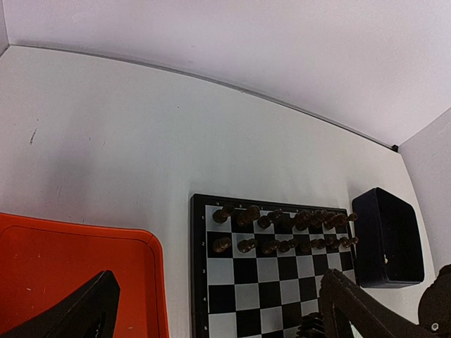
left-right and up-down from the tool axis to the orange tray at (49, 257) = Left 0.18 meters, down 0.09 meters
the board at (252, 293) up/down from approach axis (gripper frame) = Down 0.16 meters
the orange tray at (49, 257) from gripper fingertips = 0.21 meters
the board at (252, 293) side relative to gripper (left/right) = Right
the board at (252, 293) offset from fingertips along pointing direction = 0.10 meters
